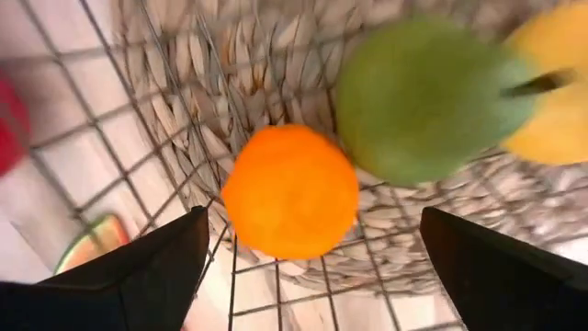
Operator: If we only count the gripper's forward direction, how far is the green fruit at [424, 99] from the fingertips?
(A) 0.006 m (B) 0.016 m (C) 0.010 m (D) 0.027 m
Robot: (D)
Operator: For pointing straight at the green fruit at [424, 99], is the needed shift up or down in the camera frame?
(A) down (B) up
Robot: (B)
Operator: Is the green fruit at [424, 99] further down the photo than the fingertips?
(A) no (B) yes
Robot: (A)
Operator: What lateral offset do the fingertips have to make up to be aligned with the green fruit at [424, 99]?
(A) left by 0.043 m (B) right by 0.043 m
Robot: (B)
